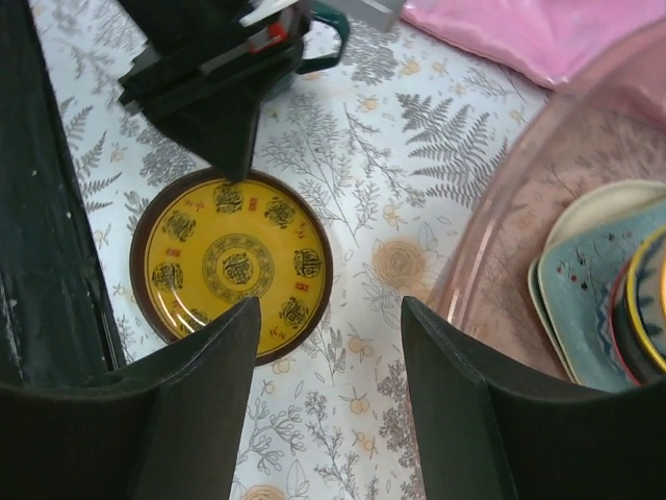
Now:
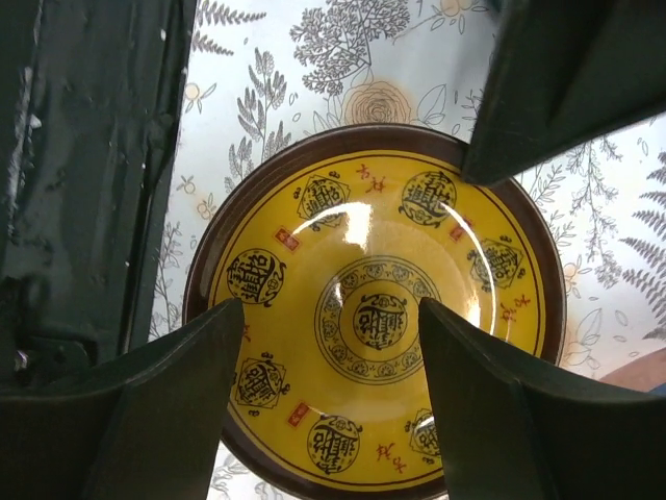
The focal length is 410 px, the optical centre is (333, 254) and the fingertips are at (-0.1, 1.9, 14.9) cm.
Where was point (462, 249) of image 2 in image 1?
[259, 213]
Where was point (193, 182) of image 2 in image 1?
[121, 286]
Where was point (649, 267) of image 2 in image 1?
[441, 180]
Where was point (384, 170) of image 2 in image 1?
[197, 197]
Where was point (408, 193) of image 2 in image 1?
[217, 201]
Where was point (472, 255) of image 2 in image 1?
[266, 214]
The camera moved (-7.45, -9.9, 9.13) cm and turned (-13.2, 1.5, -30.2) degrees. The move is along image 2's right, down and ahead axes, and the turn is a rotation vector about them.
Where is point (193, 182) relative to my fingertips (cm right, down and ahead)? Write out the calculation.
Same point in image 1: (121, 286)
Lens distortion: small
With the camera's turn undone = (121, 286) rotated by (13.2, -1.5, 30.2) degrees = (137, 74)
Parallax in y = 74 - 182 = -108 px
Pixels from centre = 74 - 254 = -180 px
Depth = (focal length × move down - pixels from centre × move ahead) / parallax = (410 × (-9.9) - (-180) × 9.13) / (-108) = (-4059 - (-1643.4)) / (-108) = -2415.6 / (-108) = 22.4 cm
Right of the camera = (x - centre x) × depth / focal length = (193 - 333) × 22.4 / 410 = -7.6 cm
Down from the camera = (y - centre y) × depth / focal length = (182 - 254) × 22.4 / 410 = -3.9 cm
From the fingertips = (right, down, depth) - fingertips = (-7.6, -3.9, 22.4) - (-0.1, 1.9, 14.9) = (-7.5, -5.8, 7.5) cm
Between the fingers? no
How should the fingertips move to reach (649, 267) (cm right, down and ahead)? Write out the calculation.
Same point in image 1: (441, 180)
Lens distortion: small
With the camera's turn undone = (441, 180) rotated by (13.2, -1.5, 30.2) degrees = (484, 149)
Parallax in x = 484 - 649 = -165 px
Pixels from centre = 484 - 333 = 151 px
Depth = (focal length × move right - pixels from centre × move ahead) / parallax = (410 × (-7.45) - 151 × 9.13) / (-165) = (-3054.5 - 1378.63) / (-165) = -4433.13 / (-165) = 26.9 cm
Right of the camera ≈ 21.1 cm
Down from the camera ≈ 0.8 cm
From the fingertips = (right, down, depth) - fingertips = (21.1, 0.8, 26.9) - (-0.1, 1.9, 14.9) = (21.2, -1.1, 12.0) cm
Between the fingers? no
